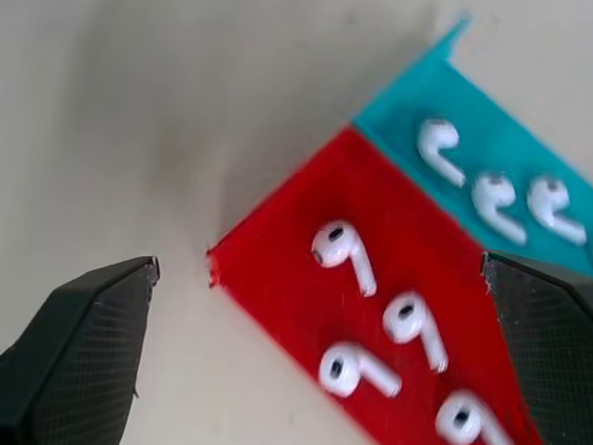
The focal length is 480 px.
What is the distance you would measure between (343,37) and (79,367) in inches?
7.98

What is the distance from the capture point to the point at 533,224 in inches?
8.10

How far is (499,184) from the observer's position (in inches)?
7.90

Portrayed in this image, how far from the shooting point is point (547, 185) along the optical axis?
20.4cm

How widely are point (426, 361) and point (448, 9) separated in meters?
0.171

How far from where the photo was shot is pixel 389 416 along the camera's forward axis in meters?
0.183

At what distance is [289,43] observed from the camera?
0.745 ft

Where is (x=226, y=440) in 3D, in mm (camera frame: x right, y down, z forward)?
(-27, 84, 180)

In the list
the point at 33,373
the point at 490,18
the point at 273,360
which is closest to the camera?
the point at 33,373

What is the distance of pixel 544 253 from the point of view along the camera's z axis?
0.664 ft

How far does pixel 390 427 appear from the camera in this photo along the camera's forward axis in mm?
182

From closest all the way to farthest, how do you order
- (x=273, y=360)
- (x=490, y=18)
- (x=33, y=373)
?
(x=33, y=373) < (x=273, y=360) < (x=490, y=18)

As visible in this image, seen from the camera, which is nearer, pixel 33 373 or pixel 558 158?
pixel 33 373

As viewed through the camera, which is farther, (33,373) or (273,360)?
(273,360)

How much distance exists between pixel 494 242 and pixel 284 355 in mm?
101

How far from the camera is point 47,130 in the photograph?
0.690 ft

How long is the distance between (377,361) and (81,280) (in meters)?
0.135

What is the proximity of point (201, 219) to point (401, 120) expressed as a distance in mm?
98

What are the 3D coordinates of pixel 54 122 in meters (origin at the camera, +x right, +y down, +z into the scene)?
(-0.107, -0.044, 0.211)

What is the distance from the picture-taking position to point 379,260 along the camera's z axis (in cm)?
19.8

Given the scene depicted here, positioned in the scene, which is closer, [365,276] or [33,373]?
[33,373]

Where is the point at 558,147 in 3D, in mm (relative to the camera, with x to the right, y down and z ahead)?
(122, -35, 220)

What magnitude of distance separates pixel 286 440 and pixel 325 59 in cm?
16.8
